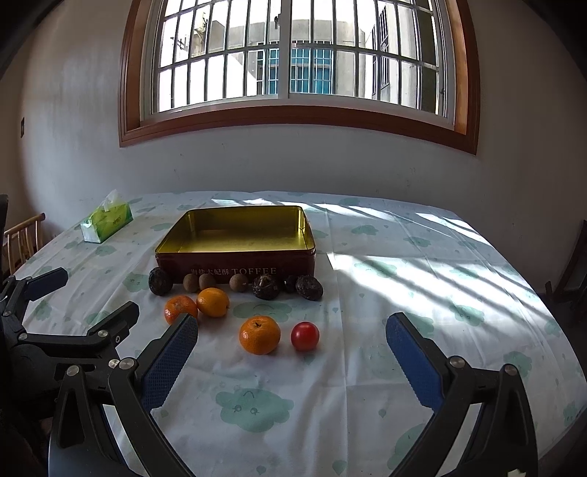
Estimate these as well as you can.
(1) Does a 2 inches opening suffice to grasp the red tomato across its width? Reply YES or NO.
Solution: YES
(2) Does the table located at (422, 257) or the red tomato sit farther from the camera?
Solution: table
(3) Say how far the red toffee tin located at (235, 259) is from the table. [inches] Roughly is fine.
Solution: 13
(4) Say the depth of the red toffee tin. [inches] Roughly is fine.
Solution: 11
